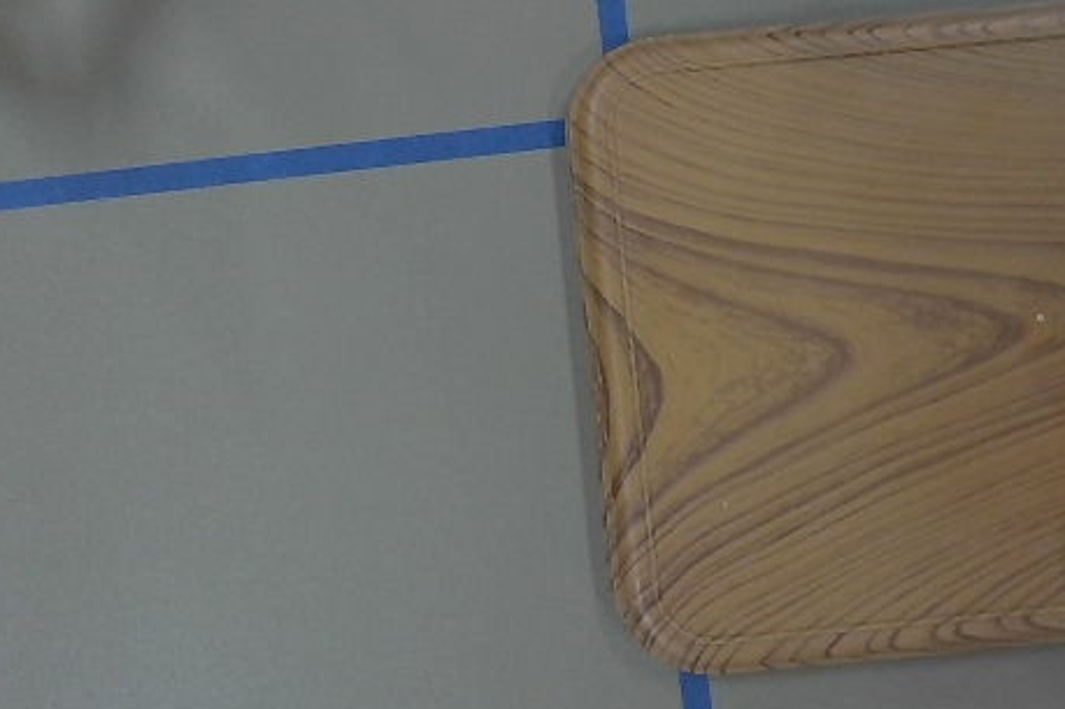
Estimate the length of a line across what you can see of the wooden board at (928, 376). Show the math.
Actual span ~ 21.3 cm
Edges: (897, 23), (953, 650)
Apparent span = sqrt((953 - 897)**2 + (650 - 23)**2) = 629 px
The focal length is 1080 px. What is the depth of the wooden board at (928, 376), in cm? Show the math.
Distance = focal length * actual span / apparent span = 1080 * 21.3 / 629 = 36.6 cm
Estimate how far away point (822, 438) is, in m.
0.36
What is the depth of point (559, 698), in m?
0.37
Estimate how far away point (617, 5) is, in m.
0.39
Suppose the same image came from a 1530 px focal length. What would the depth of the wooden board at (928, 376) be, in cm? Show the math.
Distance = focal length * actual span / apparent span = 1530 * 21.3 / 629 = 51.8 cm
